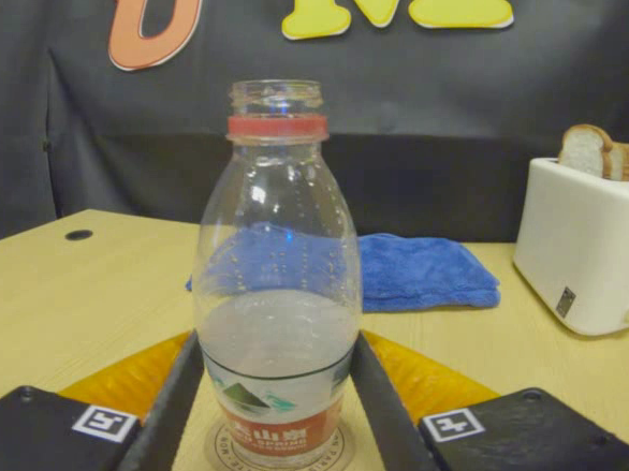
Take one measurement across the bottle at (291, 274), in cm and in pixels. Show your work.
Real span ≈ 5.8 cm
Opposite edges: (193, 274), (360, 274)
Span in pixels = 360 − 193 = 167 px
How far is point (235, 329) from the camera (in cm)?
10.5
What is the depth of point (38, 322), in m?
0.284
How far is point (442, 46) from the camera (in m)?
0.408
